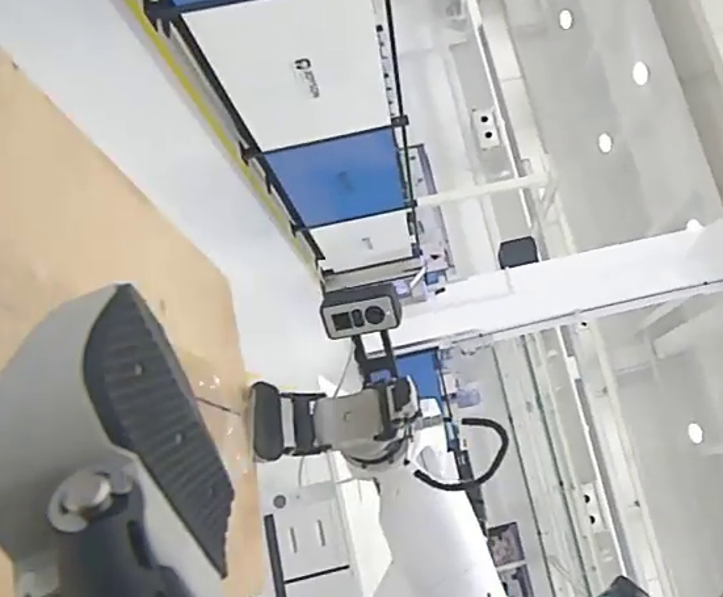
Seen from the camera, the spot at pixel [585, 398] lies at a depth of 676 centimeters.
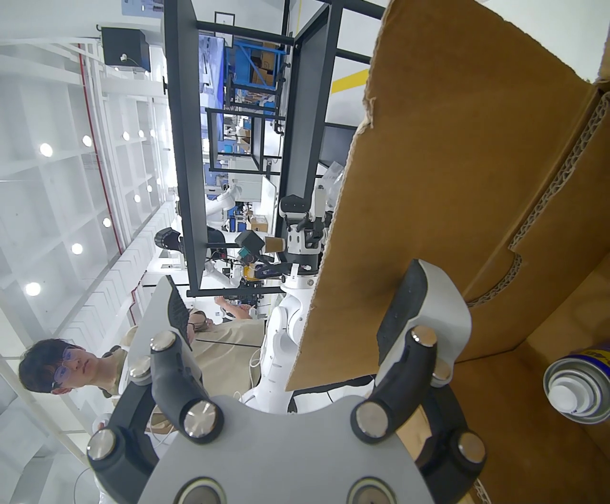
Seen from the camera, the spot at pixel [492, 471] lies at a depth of 16 centimeters.
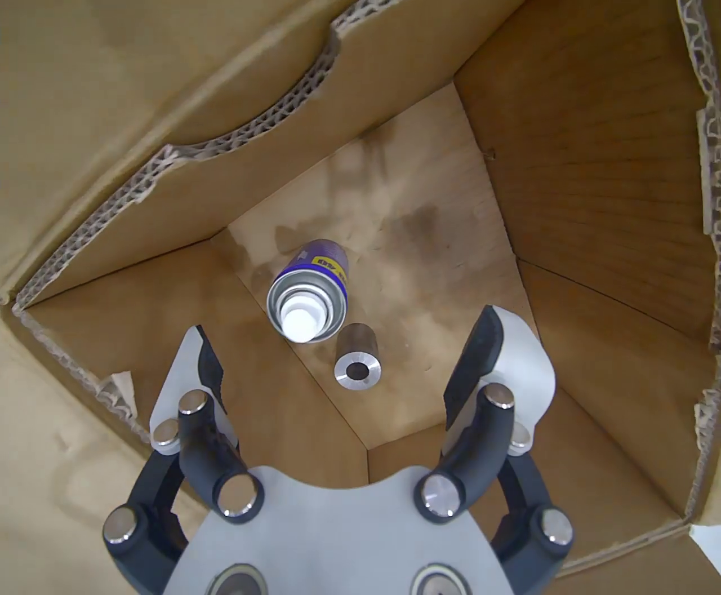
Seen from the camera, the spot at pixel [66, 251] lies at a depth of 9 centimeters.
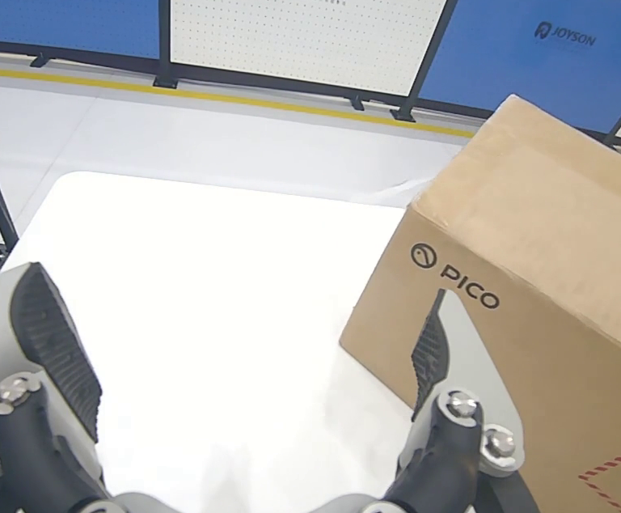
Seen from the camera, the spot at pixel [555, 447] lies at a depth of 27 centimeters.
